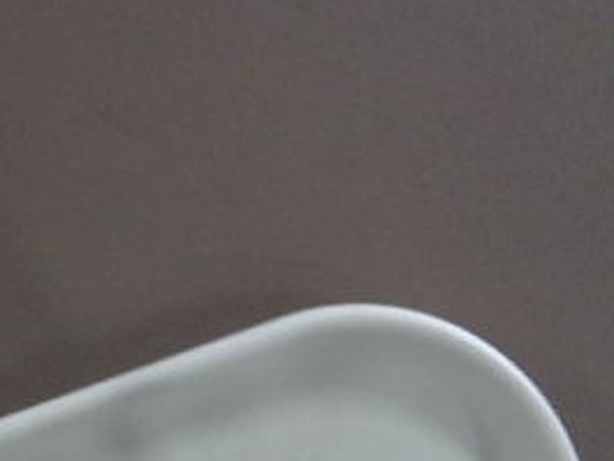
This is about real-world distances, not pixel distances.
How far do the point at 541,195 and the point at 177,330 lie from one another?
0.061 metres

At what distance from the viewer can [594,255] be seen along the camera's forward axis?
0.177 metres

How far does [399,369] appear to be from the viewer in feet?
0.543

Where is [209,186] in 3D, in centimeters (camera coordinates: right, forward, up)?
(-1.5, 16.7, 0.7)

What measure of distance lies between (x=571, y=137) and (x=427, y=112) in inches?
0.92

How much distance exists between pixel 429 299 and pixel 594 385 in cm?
3.0

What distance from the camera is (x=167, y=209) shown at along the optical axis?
0.544 ft

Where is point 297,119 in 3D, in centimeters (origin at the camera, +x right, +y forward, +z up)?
(-0.2, 17.1, 1.7)

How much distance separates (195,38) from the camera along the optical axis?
0.170 m

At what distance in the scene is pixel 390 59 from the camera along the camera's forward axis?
17.5 cm

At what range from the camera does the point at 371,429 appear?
16.5cm

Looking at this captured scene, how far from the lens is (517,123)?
17.7 cm

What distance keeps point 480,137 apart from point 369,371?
4.1 cm

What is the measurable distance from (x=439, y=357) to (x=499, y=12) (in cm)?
5.5

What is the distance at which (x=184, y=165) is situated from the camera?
167 millimetres

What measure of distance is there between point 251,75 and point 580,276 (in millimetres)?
61

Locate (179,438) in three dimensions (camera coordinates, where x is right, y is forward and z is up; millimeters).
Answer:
(-19, 160, -31)

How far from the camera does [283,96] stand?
0.171m
